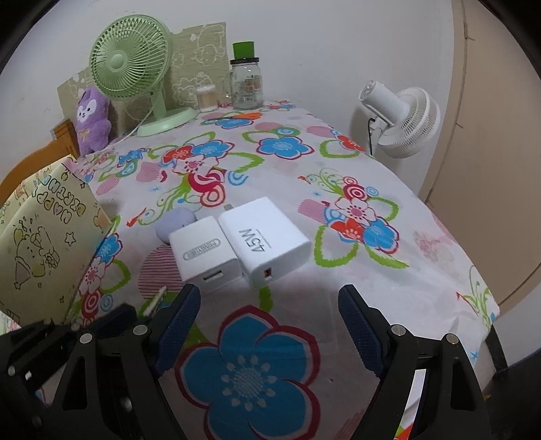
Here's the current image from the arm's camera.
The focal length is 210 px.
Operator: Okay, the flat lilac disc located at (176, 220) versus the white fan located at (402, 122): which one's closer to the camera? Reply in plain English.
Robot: I'd say the flat lilac disc.
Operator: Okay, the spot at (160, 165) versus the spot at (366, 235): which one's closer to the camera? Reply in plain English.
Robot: I'd say the spot at (366, 235).
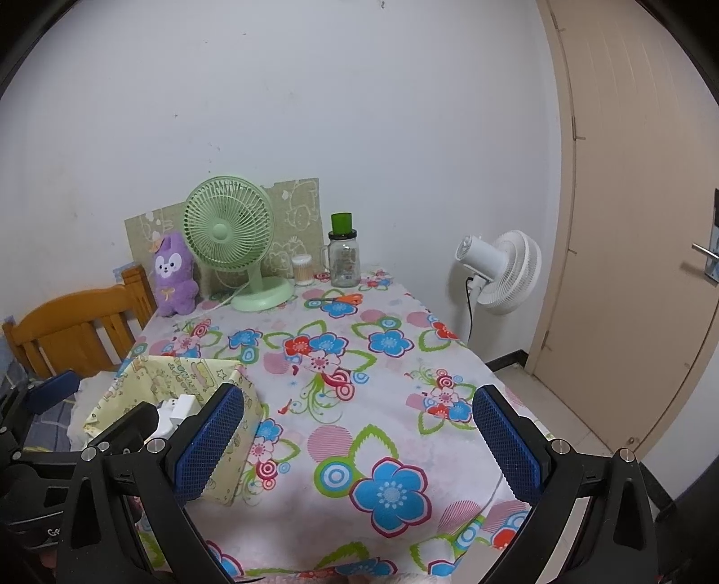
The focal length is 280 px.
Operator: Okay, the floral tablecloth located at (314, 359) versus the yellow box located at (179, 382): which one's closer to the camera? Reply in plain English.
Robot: I'd say the yellow box.
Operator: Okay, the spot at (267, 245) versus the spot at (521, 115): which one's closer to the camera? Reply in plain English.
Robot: I'd say the spot at (267, 245).
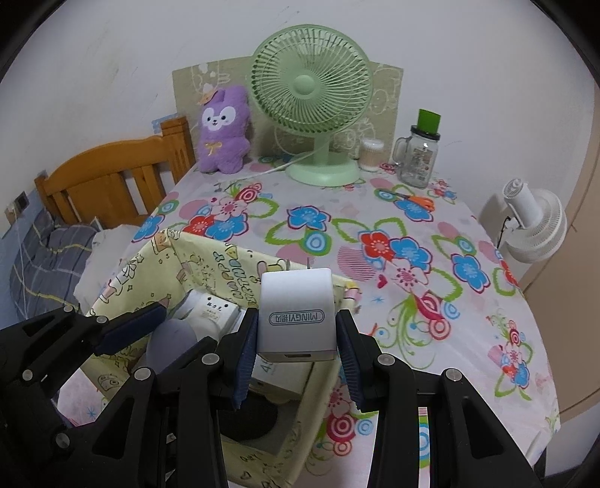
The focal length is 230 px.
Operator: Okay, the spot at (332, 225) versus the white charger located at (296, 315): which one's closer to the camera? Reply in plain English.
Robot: I'd say the white charger located at (296, 315).
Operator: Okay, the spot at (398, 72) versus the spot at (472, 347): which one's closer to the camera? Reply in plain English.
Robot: I'd say the spot at (472, 347).
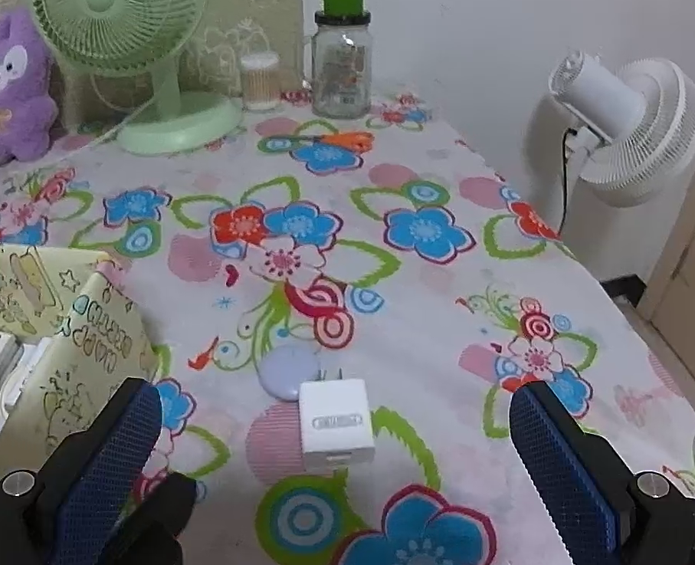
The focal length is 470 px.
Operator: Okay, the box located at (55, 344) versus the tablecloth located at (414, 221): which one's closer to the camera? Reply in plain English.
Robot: I'd say the box.
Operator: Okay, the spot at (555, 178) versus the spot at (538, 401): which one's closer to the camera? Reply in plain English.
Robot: I'd say the spot at (538, 401).
